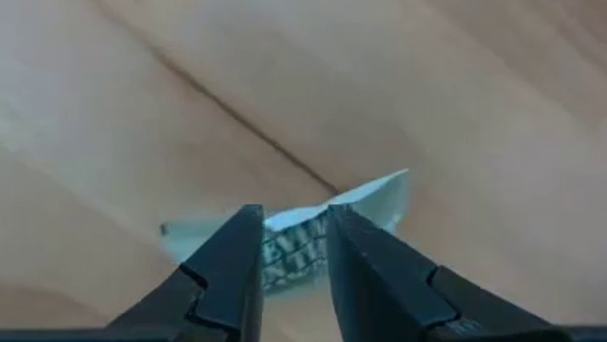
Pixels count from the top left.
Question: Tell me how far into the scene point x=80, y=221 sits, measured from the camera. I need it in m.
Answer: 0.119 meters

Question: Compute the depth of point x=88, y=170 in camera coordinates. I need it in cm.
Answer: 11.7 centimeters

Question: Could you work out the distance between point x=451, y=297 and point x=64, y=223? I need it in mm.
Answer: 94 millimeters

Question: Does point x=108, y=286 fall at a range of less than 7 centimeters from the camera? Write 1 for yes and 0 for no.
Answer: 0

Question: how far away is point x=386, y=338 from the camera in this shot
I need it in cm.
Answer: 7.3 centimeters

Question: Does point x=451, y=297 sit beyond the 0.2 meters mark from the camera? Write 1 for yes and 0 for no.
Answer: 0

